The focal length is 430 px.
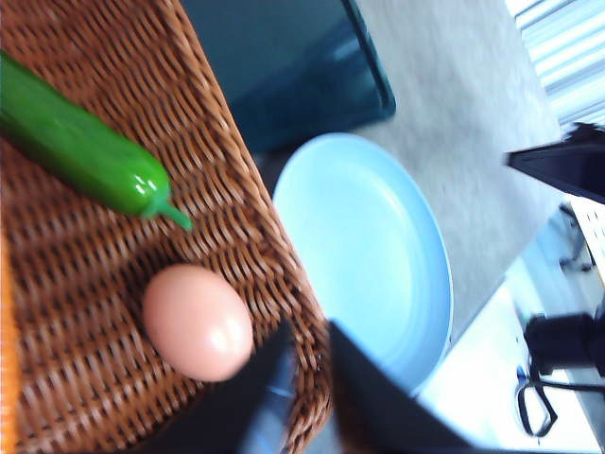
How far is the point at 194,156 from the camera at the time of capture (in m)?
0.220

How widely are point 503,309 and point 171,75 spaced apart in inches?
16.88

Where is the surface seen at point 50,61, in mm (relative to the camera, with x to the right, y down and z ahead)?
(-135, -85, 221)

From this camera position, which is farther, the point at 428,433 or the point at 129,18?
the point at 129,18

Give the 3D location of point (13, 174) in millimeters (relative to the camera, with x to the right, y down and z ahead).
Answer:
(-135, -23, 194)

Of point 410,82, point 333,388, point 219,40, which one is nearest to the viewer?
point 333,388

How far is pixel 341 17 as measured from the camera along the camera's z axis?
425mm

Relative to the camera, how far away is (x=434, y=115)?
509 millimetres

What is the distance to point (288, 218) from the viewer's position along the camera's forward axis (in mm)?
310

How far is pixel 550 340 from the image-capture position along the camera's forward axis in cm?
47.9

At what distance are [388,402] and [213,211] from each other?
16.4 cm

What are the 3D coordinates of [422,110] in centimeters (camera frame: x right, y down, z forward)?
(12.3, -13.3, 49.2)

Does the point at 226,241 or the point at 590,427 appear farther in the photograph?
the point at 590,427

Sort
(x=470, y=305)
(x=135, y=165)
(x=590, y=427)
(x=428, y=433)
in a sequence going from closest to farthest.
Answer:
(x=428, y=433), (x=135, y=165), (x=470, y=305), (x=590, y=427)

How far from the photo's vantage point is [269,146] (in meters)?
0.312

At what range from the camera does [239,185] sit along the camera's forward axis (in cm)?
21.8

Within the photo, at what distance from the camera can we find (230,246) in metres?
0.225

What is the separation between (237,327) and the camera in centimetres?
20.5

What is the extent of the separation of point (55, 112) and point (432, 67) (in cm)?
46.3

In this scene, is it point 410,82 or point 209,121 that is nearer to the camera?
point 209,121

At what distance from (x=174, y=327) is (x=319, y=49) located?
0.289 m

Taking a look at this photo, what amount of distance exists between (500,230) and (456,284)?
148 mm

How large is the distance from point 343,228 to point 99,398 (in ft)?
0.686
